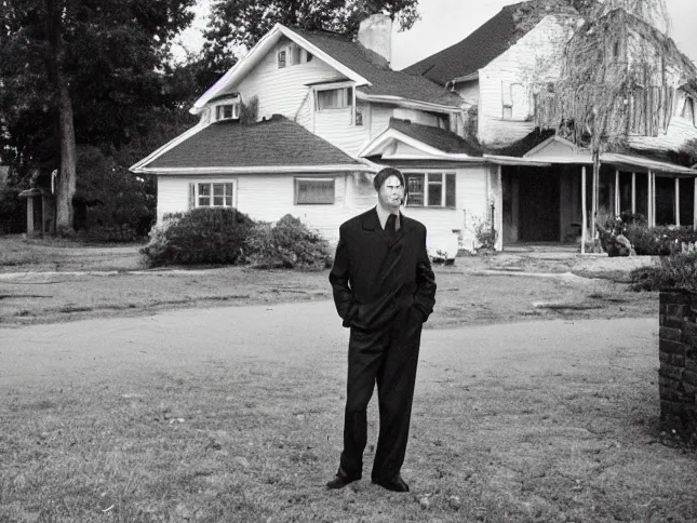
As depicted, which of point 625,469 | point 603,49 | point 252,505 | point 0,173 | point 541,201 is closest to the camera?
point 252,505

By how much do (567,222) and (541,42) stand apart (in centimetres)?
645

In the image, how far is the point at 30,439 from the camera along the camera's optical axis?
704 centimetres

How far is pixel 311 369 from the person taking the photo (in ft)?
35.4

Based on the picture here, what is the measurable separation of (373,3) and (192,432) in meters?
47.0

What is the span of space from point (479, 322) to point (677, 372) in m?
8.10

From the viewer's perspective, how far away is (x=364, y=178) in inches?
1271

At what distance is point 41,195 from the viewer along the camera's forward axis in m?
47.7

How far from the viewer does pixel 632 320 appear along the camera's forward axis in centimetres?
1556

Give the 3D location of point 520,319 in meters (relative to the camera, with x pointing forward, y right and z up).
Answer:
(15.96, 2.77, -0.93)

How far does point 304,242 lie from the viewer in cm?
2575

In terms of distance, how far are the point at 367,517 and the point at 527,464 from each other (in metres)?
1.67

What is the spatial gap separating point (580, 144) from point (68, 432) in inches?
1023

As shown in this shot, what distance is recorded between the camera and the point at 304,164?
3164 cm

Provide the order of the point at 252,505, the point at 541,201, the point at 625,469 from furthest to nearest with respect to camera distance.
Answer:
the point at 541,201, the point at 625,469, the point at 252,505

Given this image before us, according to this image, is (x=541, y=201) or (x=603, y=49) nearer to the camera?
(x=603, y=49)

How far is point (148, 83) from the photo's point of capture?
1747 inches

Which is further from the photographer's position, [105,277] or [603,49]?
[603,49]

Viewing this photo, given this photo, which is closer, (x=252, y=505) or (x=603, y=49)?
(x=252, y=505)

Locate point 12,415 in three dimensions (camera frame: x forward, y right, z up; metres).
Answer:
(7.92, -2.71, -1.24)

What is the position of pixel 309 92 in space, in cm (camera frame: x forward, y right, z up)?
(3420, -135, 588)

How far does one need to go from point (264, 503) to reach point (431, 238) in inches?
936

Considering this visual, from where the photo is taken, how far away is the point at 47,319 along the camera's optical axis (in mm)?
15194
